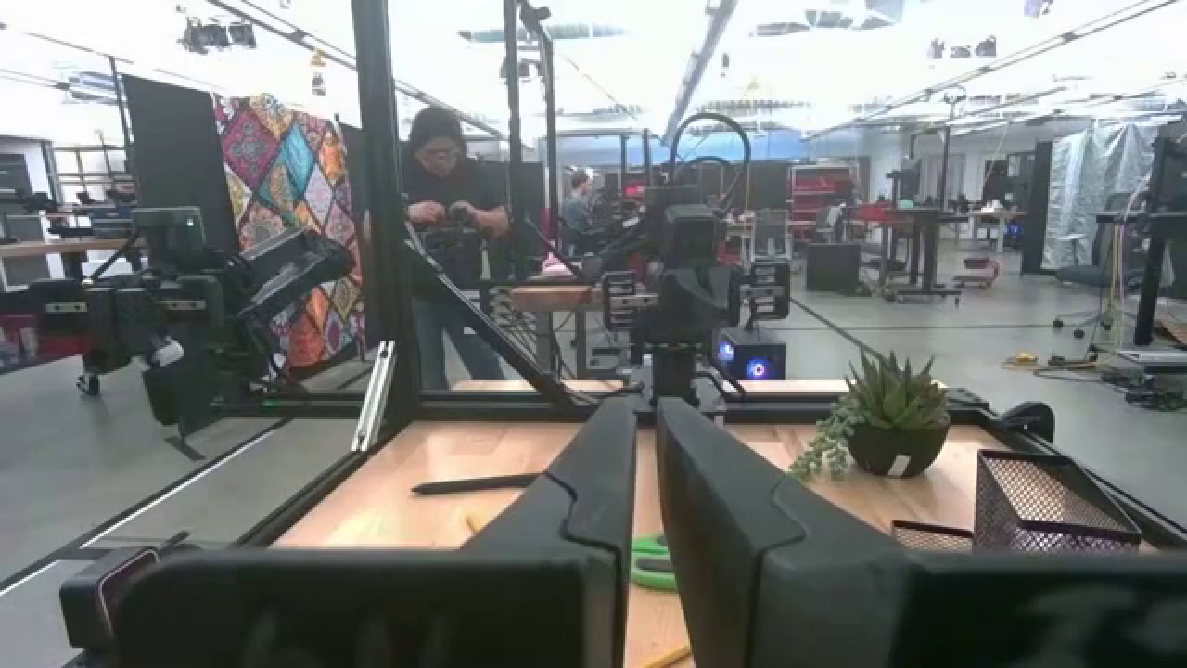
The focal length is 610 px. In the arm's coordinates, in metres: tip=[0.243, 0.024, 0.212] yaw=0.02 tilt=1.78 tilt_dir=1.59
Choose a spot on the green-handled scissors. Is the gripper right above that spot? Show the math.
Green-handled scissors: pixel (650, 555)
Going straight down, the gripper lands: below the image
Error right in the image: about 0.030 m
Error up in the image: about 0.327 m
Image right, in the arm's axes = (cos(yaw), sin(yaw)) = (cos(0.02), sin(0.02)) = (1.000, 0.020)
Image up, in the arm's axes = (-sin(yaw), cos(yaw)) = (-0.020, 1.000)
Move = error right * image right + error up * image up = 0.030 * (1.000, 0.020) + 0.327 * (-0.020, 1.000) = (0.023, 0.328) m
Target = tip + move = (0.243, 0.024) + (0.023, 0.328) = (0.266, 0.352) m
Distance to move = sqrt(0.023^2 + 0.328^2) = 0.329 m
Lined up (within 0.02 m)? 0.329 >= 0.02, so no
